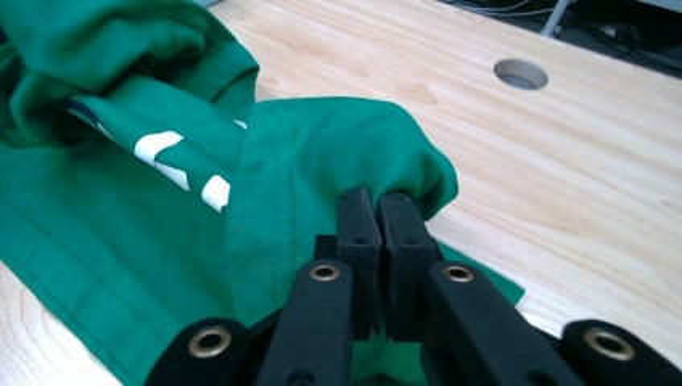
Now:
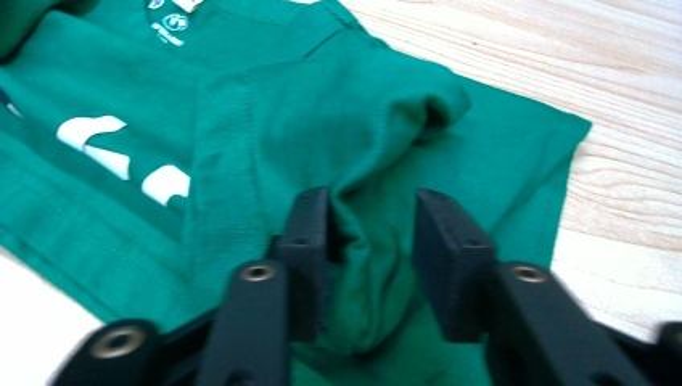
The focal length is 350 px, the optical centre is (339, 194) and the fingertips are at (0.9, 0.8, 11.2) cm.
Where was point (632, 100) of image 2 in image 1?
[567, 262]
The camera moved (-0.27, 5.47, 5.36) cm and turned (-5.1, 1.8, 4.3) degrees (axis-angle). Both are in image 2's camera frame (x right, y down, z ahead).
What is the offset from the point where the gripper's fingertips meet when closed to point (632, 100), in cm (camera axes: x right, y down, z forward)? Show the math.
In image 1: (567, 262)
Lens distortion: small
Without the rotation = (567, 262) rotated by (5.1, -1.8, -4.3) degrees = (552, 213)
Parallax in y = 213 - 100 = 113 px
Pixels from centre = 213 - 194 = 19 px
Depth = (focal length * move down - pixels from centre * move ahead) / parallax = (350 * 5.47 - 19 * 5.36) / 113 = (1914.5 - 101.84) / 113 = 1812.66 / 113 = 16.0 cm
Right of the camera ≈ 13.6 cm
Down from the camera ≈ -4.3 cm
From the fingertips = (right, down, depth) - fingertips = (13.6, -4.3, 16.0) - (0.9, 0.8, 11.2) = (12.7, -5.1, 4.8) cm
Between the fingers? no
